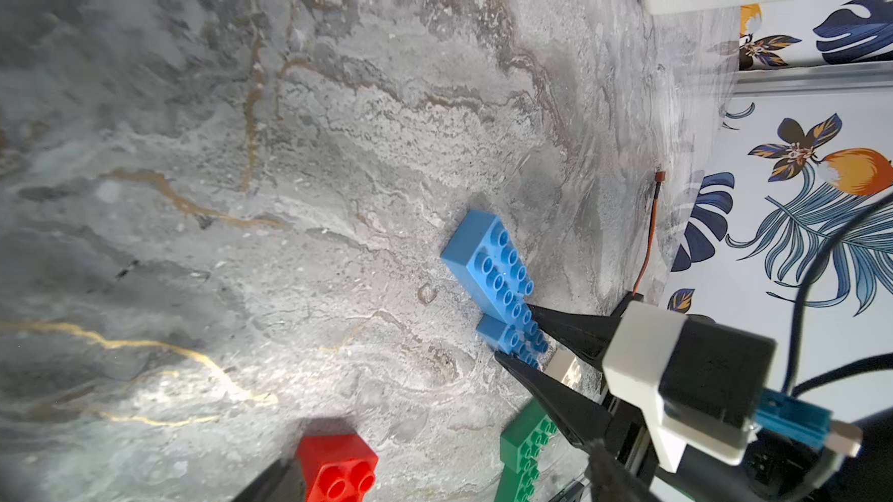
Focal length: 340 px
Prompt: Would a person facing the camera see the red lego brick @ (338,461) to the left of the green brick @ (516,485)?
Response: no

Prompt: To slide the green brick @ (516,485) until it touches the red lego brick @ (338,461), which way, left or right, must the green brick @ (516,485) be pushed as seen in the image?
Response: left

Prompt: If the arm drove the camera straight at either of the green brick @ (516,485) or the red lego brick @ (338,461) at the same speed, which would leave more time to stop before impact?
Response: the green brick

